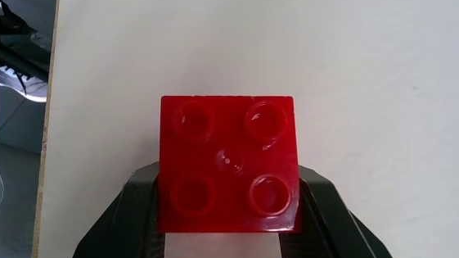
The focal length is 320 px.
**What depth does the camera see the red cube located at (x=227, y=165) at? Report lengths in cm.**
approx. 7.5 cm

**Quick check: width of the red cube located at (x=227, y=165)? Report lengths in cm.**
approx. 3.2 cm

